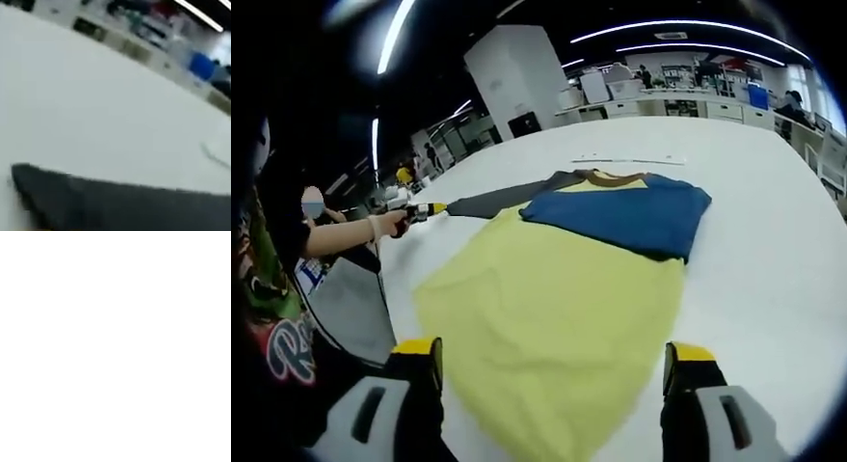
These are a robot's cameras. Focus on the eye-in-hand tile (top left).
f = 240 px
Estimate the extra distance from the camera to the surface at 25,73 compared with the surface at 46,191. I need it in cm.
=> Approx. 18.0cm.
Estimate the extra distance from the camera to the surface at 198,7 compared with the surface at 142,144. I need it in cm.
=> Approx. 523.1cm.
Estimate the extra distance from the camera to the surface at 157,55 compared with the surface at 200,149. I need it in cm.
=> Approx. 182.3cm.
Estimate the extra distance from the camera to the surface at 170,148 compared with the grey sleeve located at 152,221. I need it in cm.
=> Approx. 17.2cm.
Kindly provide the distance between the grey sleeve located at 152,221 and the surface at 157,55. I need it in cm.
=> Approx. 221.3cm.
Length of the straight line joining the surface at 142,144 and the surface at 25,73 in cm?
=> Approx. 19.6cm.
